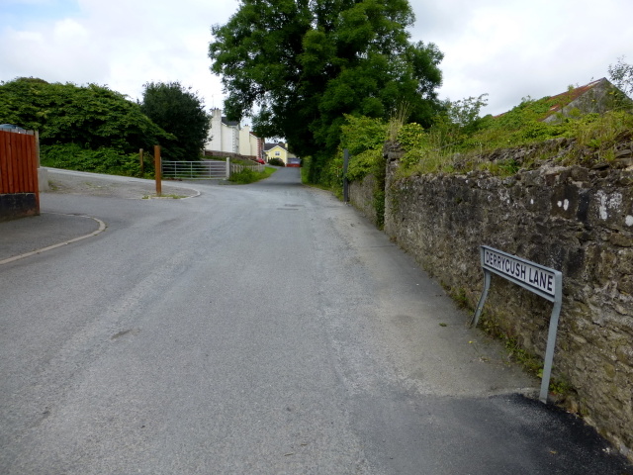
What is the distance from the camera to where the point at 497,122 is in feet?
33.8

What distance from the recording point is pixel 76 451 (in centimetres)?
300

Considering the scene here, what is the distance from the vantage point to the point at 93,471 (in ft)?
9.26

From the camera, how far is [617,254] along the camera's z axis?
124 inches

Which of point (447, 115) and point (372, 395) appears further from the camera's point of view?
point (447, 115)

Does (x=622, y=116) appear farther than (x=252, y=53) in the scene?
No

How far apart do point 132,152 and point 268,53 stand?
42.3ft

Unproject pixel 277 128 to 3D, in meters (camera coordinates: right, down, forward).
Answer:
(-2.80, -7.83, 34.03)

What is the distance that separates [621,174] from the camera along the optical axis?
3.14 m

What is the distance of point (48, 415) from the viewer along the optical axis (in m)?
3.41

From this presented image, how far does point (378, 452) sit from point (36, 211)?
1237cm

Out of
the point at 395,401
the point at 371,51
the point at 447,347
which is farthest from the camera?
the point at 371,51

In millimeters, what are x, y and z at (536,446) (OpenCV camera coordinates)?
(1452, 1380, 3133)

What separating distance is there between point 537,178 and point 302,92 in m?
29.2

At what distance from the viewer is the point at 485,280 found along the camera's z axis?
5.03m

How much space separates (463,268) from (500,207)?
1.32 m

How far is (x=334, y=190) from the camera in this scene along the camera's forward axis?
2397 cm

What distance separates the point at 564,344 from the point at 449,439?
128 cm

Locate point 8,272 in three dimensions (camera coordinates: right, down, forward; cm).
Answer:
(-471, 54, 725)

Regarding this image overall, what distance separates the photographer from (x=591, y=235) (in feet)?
11.2

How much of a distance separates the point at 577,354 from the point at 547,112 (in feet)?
19.9

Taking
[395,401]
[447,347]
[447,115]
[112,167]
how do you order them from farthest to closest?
[112,167] > [447,115] > [447,347] > [395,401]

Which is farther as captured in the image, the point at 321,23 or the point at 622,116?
the point at 321,23
